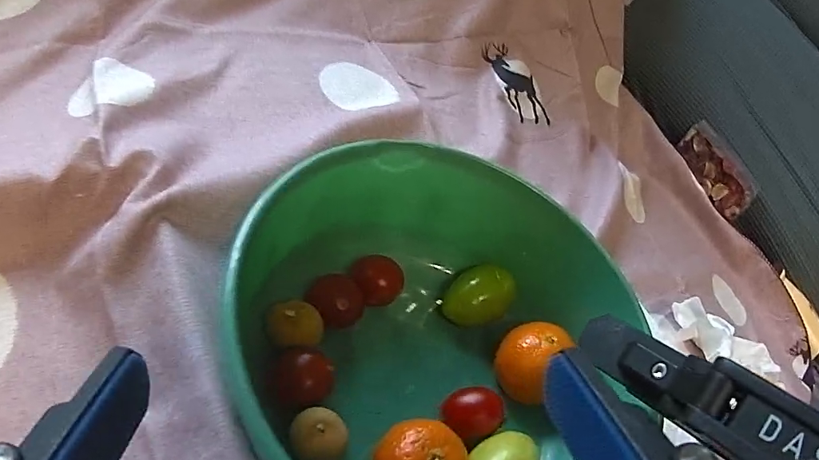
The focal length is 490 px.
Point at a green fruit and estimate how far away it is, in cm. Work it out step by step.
Location: (481, 293)
Opposite edges: (462, 326), (496, 265)
Size in the image = √((496 - 462)² + (326 - 265)²) = 70 px
True size ≈ 3.9 cm
Depth = focal length · true size / size in the image = 490 · 3.9 / 70 = 27.3 cm
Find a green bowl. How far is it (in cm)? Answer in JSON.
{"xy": [441, 210], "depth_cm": 27.1}
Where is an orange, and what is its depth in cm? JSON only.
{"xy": [419, 459], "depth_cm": 17.8}
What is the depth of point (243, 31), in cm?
38.6
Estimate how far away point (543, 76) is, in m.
0.498
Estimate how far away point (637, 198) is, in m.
0.458
